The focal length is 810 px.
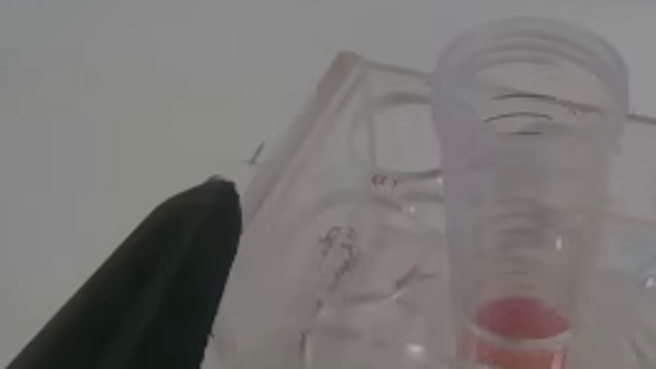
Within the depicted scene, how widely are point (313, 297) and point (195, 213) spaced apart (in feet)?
0.483

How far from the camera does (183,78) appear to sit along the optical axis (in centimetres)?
34.9

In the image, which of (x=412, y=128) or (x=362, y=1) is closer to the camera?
(x=412, y=128)

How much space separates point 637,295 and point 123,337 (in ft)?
0.585

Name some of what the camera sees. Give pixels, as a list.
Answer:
- clear tube rack (332, 115)

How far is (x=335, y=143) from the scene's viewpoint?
309mm

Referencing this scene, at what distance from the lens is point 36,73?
0.361 m

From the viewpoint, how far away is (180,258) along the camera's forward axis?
10.5 cm

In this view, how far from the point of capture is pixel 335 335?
0.795ft

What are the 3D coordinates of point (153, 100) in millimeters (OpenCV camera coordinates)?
(-67, -32, 339)

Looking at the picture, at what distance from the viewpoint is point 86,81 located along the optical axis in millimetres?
354

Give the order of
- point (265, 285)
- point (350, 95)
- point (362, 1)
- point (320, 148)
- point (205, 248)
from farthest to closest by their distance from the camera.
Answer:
1. point (362, 1)
2. point (350, 95)
3. point (320, 148)
4. point (265, 285)
5. point (205, 248)

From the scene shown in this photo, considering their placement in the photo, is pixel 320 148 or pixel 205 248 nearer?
pixel 205 248

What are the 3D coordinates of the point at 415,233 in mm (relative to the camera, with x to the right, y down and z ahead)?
(30, 16, 272)

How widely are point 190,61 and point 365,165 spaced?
0.100 m

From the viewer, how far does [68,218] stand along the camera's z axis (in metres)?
0.296

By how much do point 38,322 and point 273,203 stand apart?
82mm

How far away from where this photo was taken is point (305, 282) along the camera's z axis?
261mm
